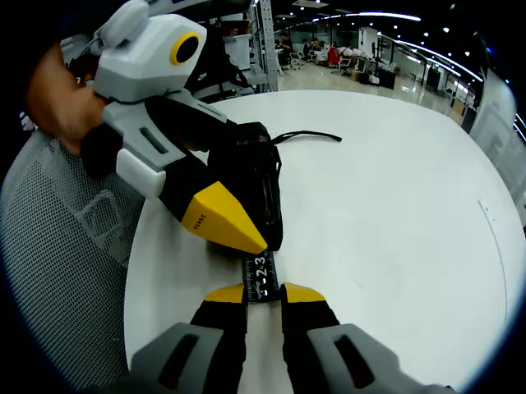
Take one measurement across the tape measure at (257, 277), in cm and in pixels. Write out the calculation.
Actual size ≈ 2.3 cm
Edge pixels: (244, 280), (276, 274)
Size in the image = √((276 - 244)² + (280 - 274)²) = 33 px
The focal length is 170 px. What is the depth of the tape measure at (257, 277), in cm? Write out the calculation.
Distance from the camera = focal length × actual size / size in the image = 170 × 2.3 / 33 = 11.8 cm
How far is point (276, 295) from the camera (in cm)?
11.1
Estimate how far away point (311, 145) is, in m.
0.23
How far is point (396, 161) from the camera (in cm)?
20.3
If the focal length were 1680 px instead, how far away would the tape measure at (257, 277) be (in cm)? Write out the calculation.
Distance from the camera = focal length × actual size / size in the image = 1680 × 2.3 / 33 = 117.1 cm
